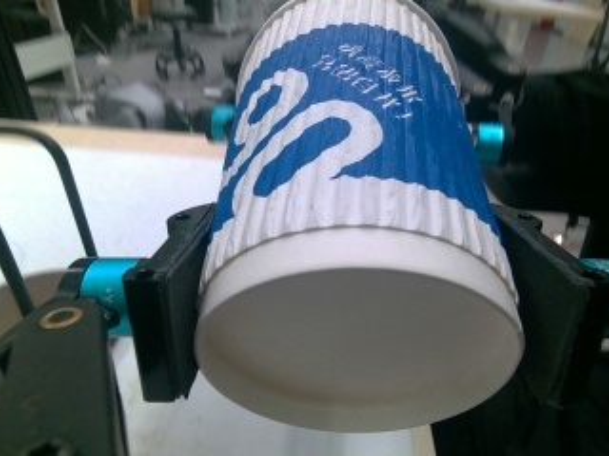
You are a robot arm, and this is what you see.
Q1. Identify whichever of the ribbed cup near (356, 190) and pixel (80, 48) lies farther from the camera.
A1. The farther one is pixel (80, 48).

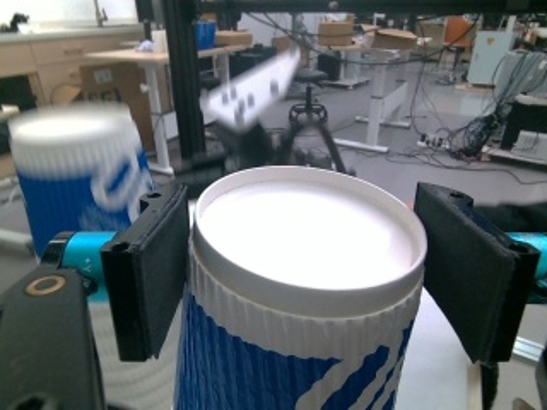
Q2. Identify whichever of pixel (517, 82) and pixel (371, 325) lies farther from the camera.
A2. The farther one is pixel (517, 82).

